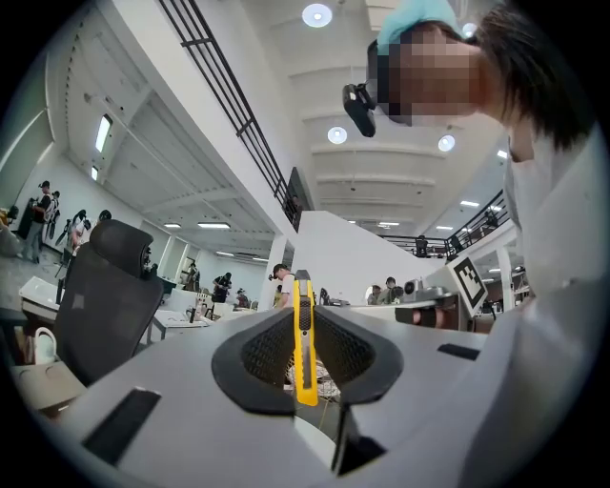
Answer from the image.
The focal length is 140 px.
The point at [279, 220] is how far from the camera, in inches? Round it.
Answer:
Maybe 123 in.
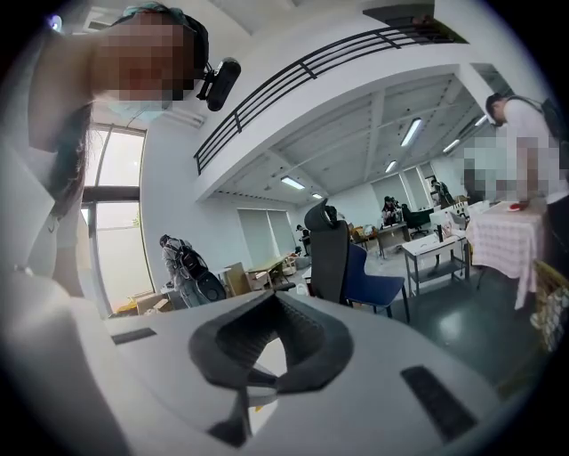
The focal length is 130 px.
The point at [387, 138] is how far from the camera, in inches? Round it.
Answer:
Maybe 92 in.
